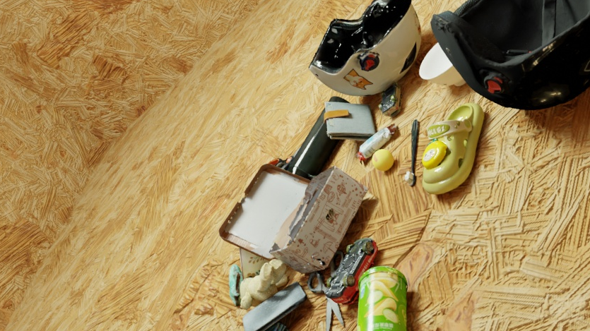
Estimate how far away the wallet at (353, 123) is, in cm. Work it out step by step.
Edge pixels: (324, 122), (374, 123)
True size across the view ≈ 10.4 cm
Apparent size = √((374 − 324)² + (123 − 122)²) = 50 px
Focal length ≈ 650 px
Depth = focal length × true size ÷ apparent size = 650 × 10.4 ÷ 50 = 135.2 cm
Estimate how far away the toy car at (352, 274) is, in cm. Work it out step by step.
Edge pixels: (368, 237), (336, 303)
True size across the view ≈ 11.6 cm
Apparent size = √((368 − 336)² + (303 − 237)²) = 73 px
Depth = focal length × true size ÷ apparent size = 650 × 11.6 ÷ 73 = 103.3 cm
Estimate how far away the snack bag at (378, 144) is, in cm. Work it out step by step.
Edge pixels: (358, 158), (394, 124)
True size across the view ≈ 9.8 cm
Apparent size = √((394 − 358)² + (158 − 124)²) = 50 px
Depth = focal length × true size ÷ apparent size = 650 × 9.8 ÷ 50 = 127.4 cm
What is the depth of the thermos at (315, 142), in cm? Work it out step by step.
Edge pixels: (347, 101), (297, 175)
True size across the view ≈ 19.6 cm
Apparent size = √((347 − 297)² + (175 − 101)²) = 89 px
Depth = focal length × true size ÷ apparent size = 650 × 19.6 ÷ 89 = 143.1 cm
